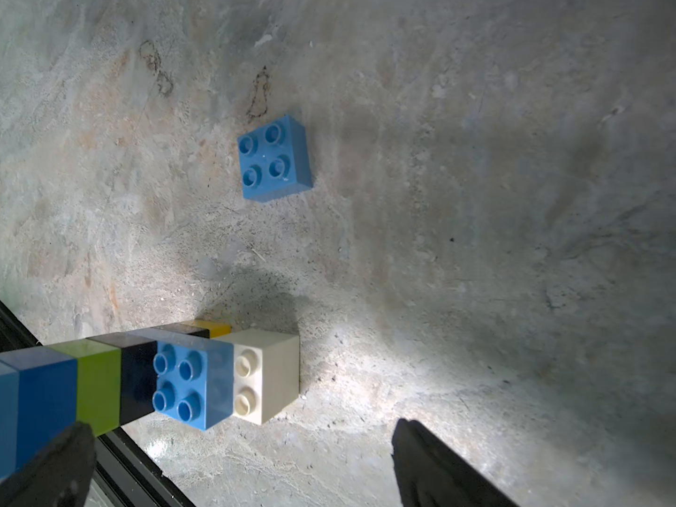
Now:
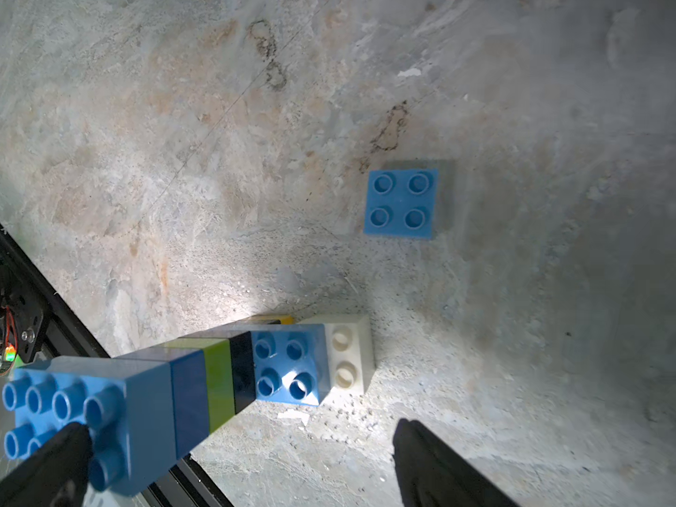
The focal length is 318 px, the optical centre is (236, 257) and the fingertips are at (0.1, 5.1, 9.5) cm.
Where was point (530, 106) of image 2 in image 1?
[364, 31]
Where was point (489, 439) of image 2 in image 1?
[410, 376]
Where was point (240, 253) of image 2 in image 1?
[167, 255]
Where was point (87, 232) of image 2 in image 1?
[52, 277]
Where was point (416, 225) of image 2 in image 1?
[278, 173]
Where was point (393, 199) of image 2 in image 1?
[258, 157]
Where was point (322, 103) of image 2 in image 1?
[202, 94]
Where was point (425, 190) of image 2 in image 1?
[279, 137]
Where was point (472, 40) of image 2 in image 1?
out of view
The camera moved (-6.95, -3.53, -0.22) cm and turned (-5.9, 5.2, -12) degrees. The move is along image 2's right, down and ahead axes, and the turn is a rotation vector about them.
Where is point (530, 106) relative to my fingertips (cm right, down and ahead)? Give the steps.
Same point in image 1: (364, 31)
Lens distortion: small
Without the rotation = (364, 31) rotated by (5.9, -5.2, 12) degrees = (389, 19)
Shift in x = 389 - 530 = -141 px
Pixels from centre = 389 - 236 = 153 px
Depth = (focal length × move right - pixels from centre × move ahead) / shift = (318 × (-6.95) - 153 × (-0.22)) / (-141) = (-2210.1 - (-33.66)) / (-141) = -2176.44 / (-141) = 15.4 cm
Right of the camera ≈ 14.3 cm
Down from the camera ≈ -6.9 cm
Offset = (right, down, depth) - fingertips = (14.3, -6.9, 15.4) - (0.1, 5.1, 9.5) = (14.2, -12.0, 5.9) cm
Between the fingers? no
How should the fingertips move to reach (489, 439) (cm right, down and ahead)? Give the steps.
Same point in image 1: (410, 376)
Lens distortion: small
Without the rotation = (410, 376) rotated by (5.9, -5.2, 12) degrees = (346, 364)
Shift in x = 346 - 489 = -143 px
Pixels from centre = 346 - 236 = 110 px
Depth = (focal length × move right - pixels from centre × move ahead) / shift = (318 × (-6.95) - 110 × (-0.22)) / (-143) = (-2210.1 - (-24.2)) / (-143) = -2185.9 / (-143) = 15.3 cm
Right of the camera ≈ 12.2 cm
Down from the camera ≈ 8.2 cm
Offset = (right, down, depth) - fingertips = (12.2, 8.2, 15.3) - (0.1, 5.1, 9.5) = (12.1, 3.1, 5.8) cm
Between the fingers? no
